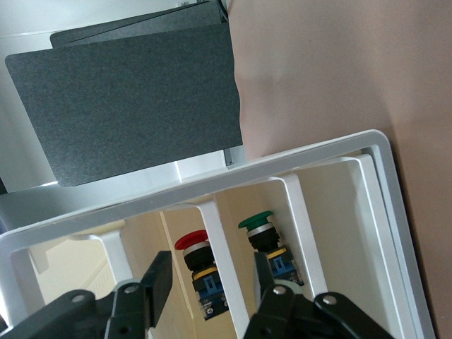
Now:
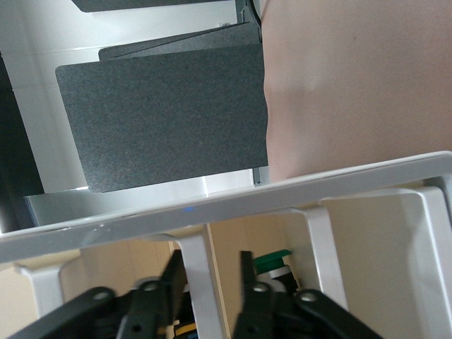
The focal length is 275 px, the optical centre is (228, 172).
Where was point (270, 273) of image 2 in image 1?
[258, 229]
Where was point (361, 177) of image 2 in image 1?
[318, 152]
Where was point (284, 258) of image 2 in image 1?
[268, 217]
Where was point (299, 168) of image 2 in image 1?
[271, 147]
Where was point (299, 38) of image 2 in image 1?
[264, 34]
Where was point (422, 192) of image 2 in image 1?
[359, 158]
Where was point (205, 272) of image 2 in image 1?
[218, 226]
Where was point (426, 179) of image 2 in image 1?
[361, 149]
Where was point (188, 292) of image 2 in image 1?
[199, 248]
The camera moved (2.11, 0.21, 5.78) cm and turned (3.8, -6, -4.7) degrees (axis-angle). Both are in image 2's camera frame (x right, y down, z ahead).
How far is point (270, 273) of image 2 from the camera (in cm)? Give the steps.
Same point in image 1: (258, 229)
Lens distortion: small
Corrected for the turn = (258, 229) rotated by (-3.8, 6, 4.7) degrees = (283, 253)
Parallax in y = 253 - 273 = -20 px
Pixels from centre = 253 - 172 = 81 px
Depth = (focal length · move down - pixels from centre · move ahead) / parallax = (275 · 0.21 - 81 · 5.78) / (-20) = (57.75 - 468.18) / (-20) = -410.43 / (-20) = 20.5 cm
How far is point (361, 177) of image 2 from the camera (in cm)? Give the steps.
Same point in image 1: (318, 152)
Lens distortion: small
Corrected for the turn = (318, 152) rotated by (-3.8, 6, 4.7) degrees = (352, 179)
Parallax in x = 352 - 361 = -9 px, too small to triangulate
Depth by eye ≈ 13.8 cm
